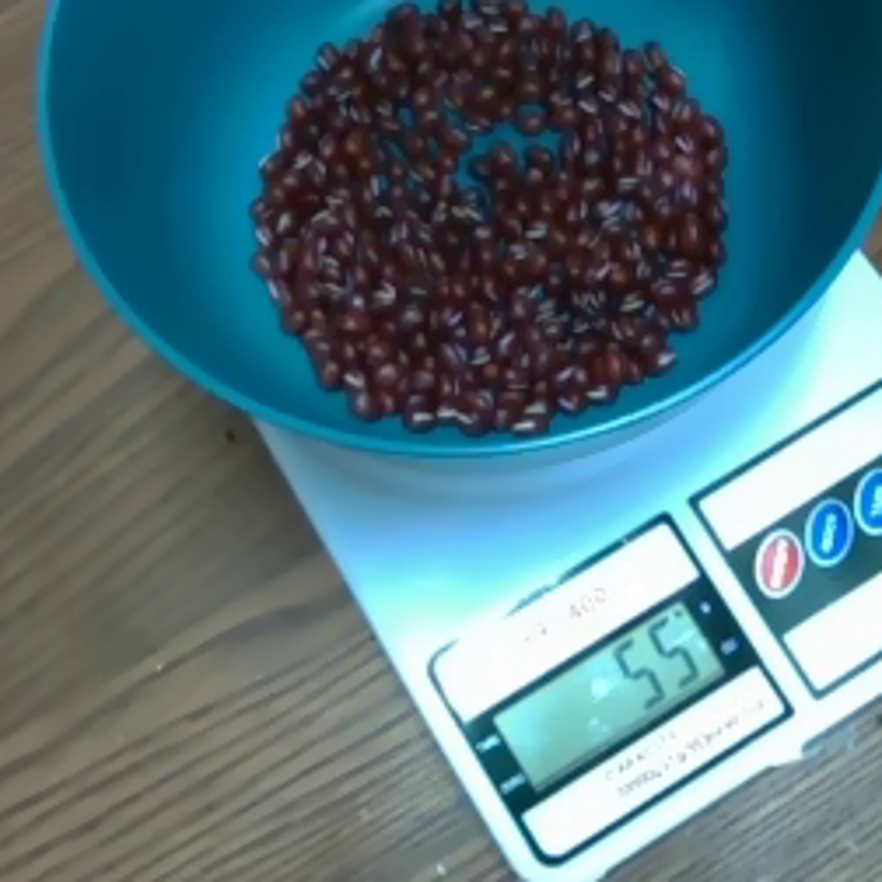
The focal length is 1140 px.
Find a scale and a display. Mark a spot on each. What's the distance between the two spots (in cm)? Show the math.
Scale: pixel (656, 600), depth ≈ 26.8 cm
Display: pixel (645, 673), depth ≈ 26.5 cm
Offset across the image ≈ 1.7 cm
Depth offset = 26.8 - 26.5 = 0.3 cm
Straight-line distance = √(offset across the image² + depth offset²) = √(1.7² + 0.3²) = 1.7 cm
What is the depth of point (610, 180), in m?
0.27
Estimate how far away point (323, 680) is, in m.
0.28
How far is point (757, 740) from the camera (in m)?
0.26
